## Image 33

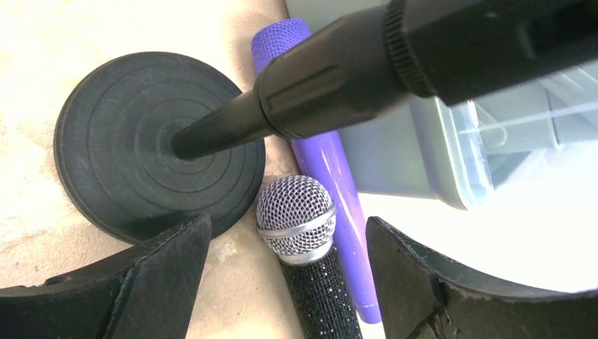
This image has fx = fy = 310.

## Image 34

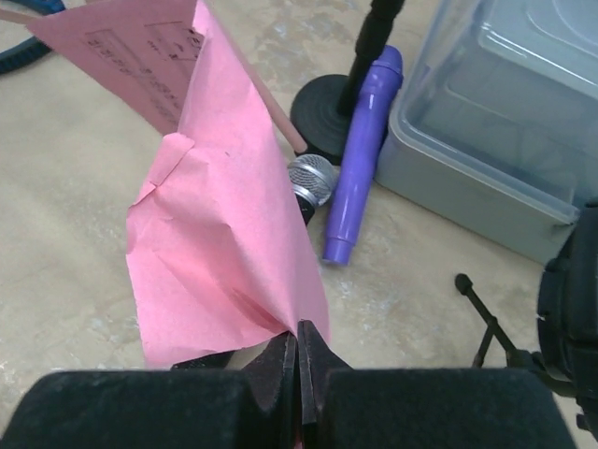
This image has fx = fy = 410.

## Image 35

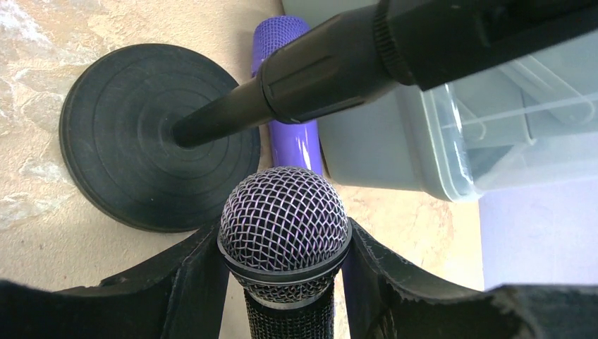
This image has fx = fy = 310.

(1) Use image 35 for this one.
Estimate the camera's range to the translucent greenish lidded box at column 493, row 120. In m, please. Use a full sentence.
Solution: From where the picture was taken, the translucent greenish lidded box at column 493, row 120 is about 0.158 metres away.
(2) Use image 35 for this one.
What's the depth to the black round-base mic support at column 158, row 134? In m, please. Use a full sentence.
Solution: The depth of the black round-base mic support at column 158, row 134 is 0.160 metres.
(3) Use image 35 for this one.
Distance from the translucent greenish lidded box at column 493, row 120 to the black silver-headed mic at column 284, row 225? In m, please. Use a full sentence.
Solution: From the black silver-headed mic at column 284, row 225 to the translucent greenish lidded box at column 493, row 120 it is 0.128 metres.
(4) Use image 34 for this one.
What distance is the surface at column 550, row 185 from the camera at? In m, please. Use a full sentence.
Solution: From where the picture was taken, the surface at column 550, row 185 is about 0.311 metres away.
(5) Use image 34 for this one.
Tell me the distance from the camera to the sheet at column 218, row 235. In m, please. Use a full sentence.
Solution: From where the picture was taken, the sheet at column 218, row 235 is about 0.119 metres away.
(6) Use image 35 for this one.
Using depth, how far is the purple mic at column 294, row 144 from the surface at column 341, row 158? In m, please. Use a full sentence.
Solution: The estimated distance from the surface at column 341, row 158 to the purple mic at column 294, row 144 is 0.052 metres.
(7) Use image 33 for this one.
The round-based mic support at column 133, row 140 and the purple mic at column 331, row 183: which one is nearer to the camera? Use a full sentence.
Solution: Depth-wise, of the round-based mic support at column 133, row 140 and the purple mic at column 331, row 183, the nearer is the round-based mic support.
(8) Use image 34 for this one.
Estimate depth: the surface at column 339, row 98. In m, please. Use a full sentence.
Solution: The surface at column 339, row 98 appears at a camera distance of 0.441 metres.
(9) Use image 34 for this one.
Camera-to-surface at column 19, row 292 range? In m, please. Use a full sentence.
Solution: The camera sees the surface at column 19, row 292 at a depth of 0.351 metres.
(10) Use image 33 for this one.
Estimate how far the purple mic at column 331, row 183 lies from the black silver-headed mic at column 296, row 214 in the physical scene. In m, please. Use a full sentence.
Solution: The actual distance between the black silver-headed mic at column 296, row 214 and the purple mic at column 331, row 183 is close to 0.043 metres.
